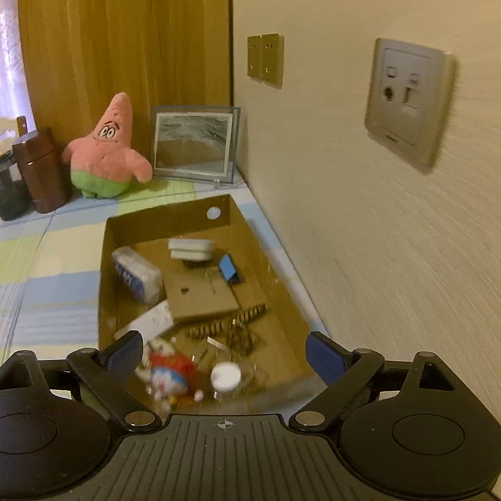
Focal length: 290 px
Q1. Which direction, right or left, is a sideways-moving arm going if it passes over the brown canister before the blue-and-white pack?
[A] right [B] left
A1. A

Q2. For a person facing the camera, which one is on their left, the white round lid or the brown canister?
[A] the brown canister [B] the white round lid
A2. B

Q3. If a slot were cut just big enough for the white case at pixel (189, 248) to pass through lying flat, could the brown canister also pass through it?
[A] no [B] yes
A3. A

Q4. If a camera's view just spans the brown canister, would the white case at pixel (189, 248) at that same distance fit inside it too?
[A] yes [B] no
A4. A

Q5. Does the white round lid fail to be farther from the lens than the brown canister?
[A] yes [B] no
A5. A

Q6. Which way, right or left, would the pink star plush travel in the picture if someone kicked it straight away from the white round lid?
[A] left [B] right
A6. A

